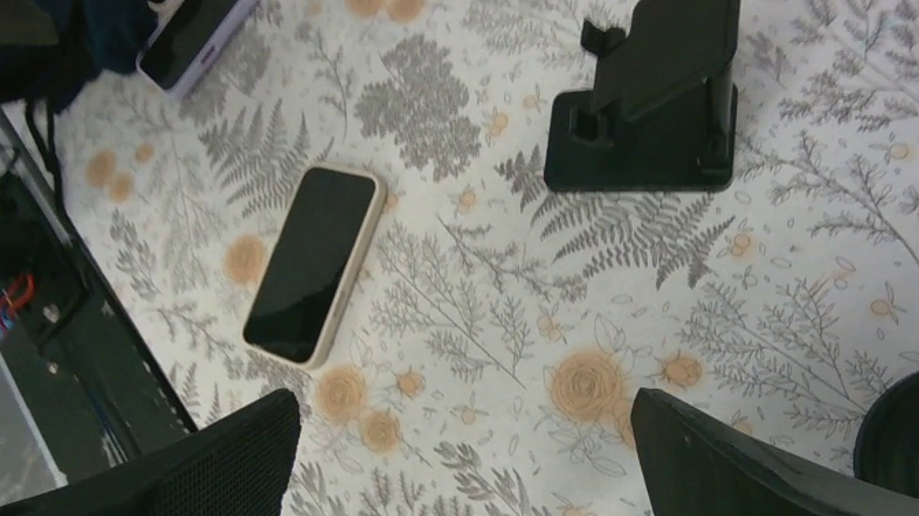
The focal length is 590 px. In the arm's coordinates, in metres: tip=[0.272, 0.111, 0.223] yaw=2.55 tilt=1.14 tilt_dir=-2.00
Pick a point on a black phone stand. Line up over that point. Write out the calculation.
Black phone stand: pixel (647, 99)
Going straight down, the gripper lands at: (599, 442)
Offset right in the image ≈ 0.047 m
Offset up in the image ≈ 0.153 m
Image right, in the arm's axes = (cos(yaw), sin(yaw)) = (cos(2.55), sin(2.55)) = (-0.830, 0.558)
Image up, in the arm's axes = (-sin(yaw), cos(yaw)) = (-0.558, -0.830)
Move = offset right · image right + offset up · image up = 0.047 · (-0.830, 0.558) + 0.153 · (-0.558, -0.830) = (-0.124, -0.101) m
New position = tip + move = (0.272, 0.111) + (-0.124, -0.101) = (0.148, 0.010) m
Length of the move = √((-0.124)² + (-0.101)²) = 0.160 m
Lined up before moving (within 0.02 m)? 0.160 ≥ 0.02, so no
